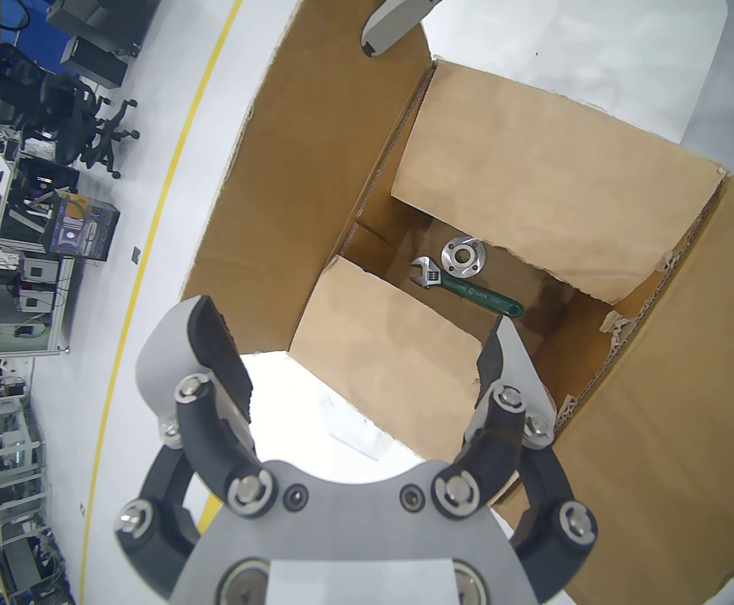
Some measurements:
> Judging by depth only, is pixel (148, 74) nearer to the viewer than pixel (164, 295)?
nope
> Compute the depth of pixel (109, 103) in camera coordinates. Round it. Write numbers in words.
two hundred forty-nine centimetres
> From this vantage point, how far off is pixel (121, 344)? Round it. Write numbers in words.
two hundred centimetres
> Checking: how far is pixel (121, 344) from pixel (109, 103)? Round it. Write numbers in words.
two hundred forty-five centimetres
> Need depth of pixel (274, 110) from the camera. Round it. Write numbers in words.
seventeen centimetres
